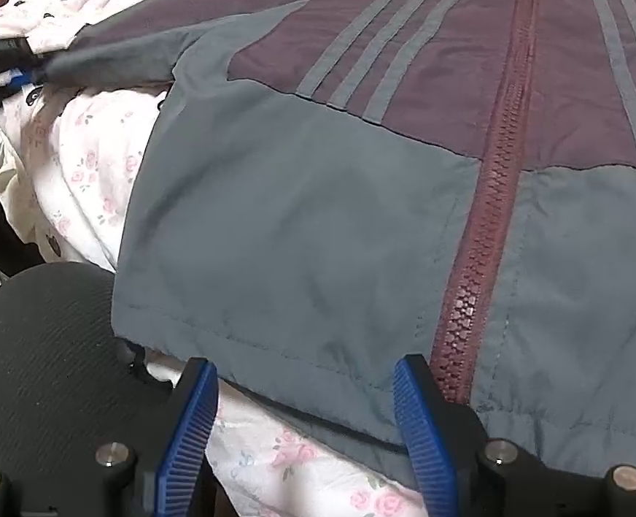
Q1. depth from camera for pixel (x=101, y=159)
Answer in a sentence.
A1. Pixel (x=101, y=159) lies at roughly 28.0 cm from the camera.

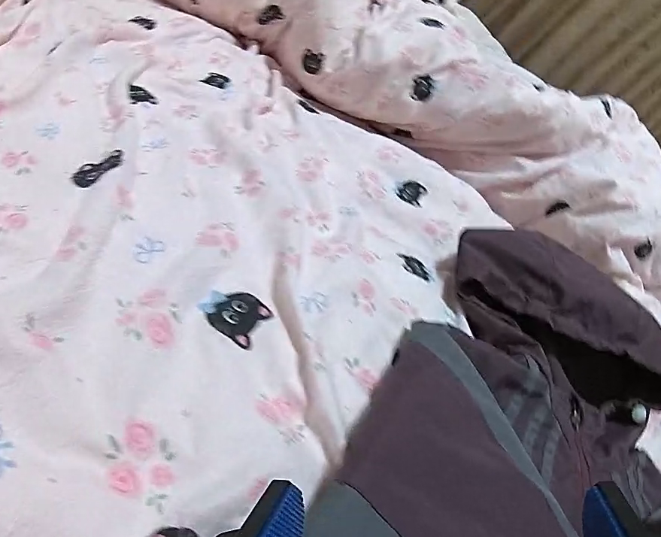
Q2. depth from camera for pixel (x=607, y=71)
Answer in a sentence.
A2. Pixel (x=607, y=71) lies at roughly 165.7 cm from the camera.

